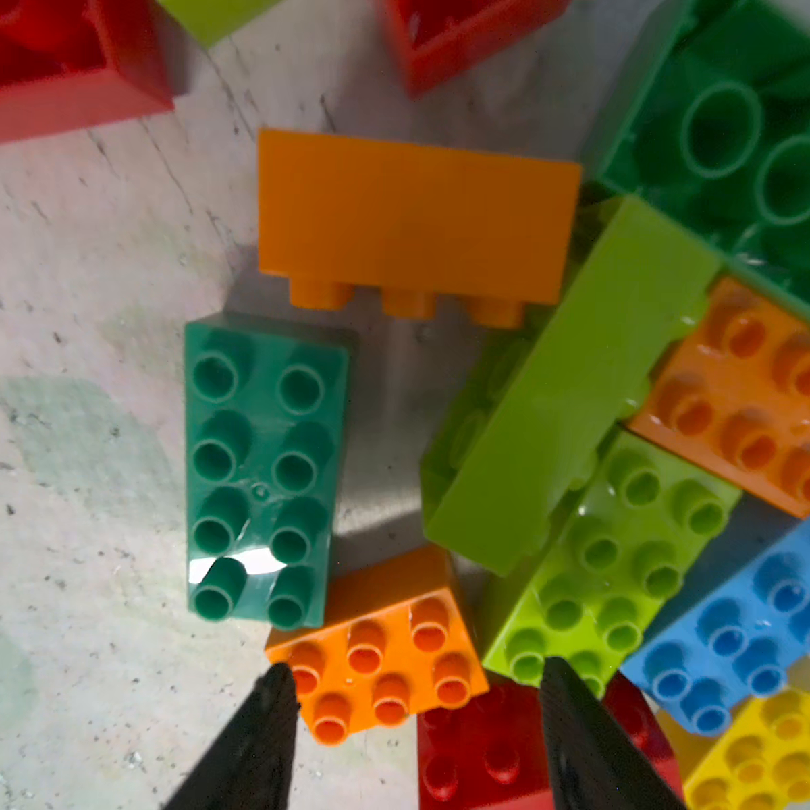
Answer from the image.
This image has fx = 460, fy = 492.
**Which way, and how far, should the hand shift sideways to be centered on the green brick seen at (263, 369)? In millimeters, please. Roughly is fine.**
29 mm left, roughly.

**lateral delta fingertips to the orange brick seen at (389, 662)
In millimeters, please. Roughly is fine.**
From here, 5 mm left.

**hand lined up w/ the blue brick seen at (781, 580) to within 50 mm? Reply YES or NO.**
NO

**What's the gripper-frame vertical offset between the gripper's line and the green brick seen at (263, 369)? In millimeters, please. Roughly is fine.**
Target offset 56 mm up.

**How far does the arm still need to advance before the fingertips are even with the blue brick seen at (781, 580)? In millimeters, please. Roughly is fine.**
That'd be 13 mm.

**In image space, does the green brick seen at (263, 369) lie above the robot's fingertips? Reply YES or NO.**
YES.

